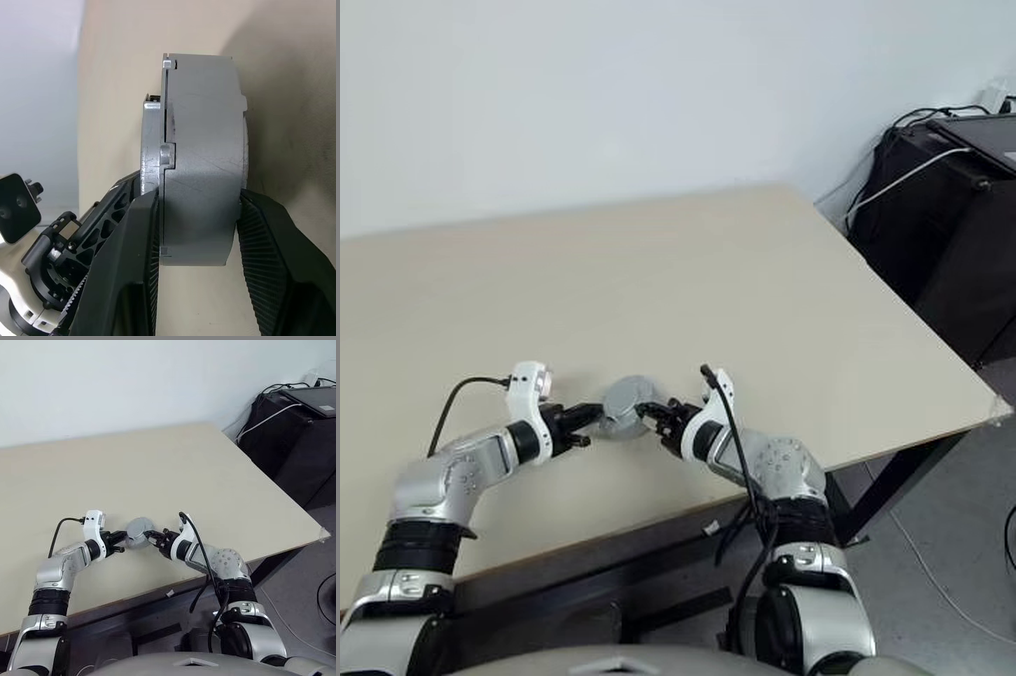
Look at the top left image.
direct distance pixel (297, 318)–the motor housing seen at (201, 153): 2 inches
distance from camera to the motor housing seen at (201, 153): 3 inches
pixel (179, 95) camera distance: 4 inches
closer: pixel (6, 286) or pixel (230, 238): Pixel (230, 238)
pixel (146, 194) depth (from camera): 3 inches
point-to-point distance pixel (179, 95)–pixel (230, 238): 2 inches
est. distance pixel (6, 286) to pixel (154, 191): 5 inches
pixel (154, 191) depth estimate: 3 inches
